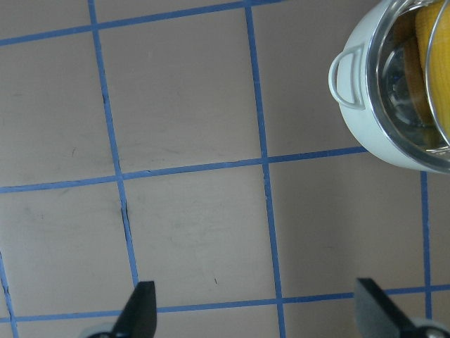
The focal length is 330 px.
**How close are the fingertips to the corn, distance-wise?**
41.0 cm

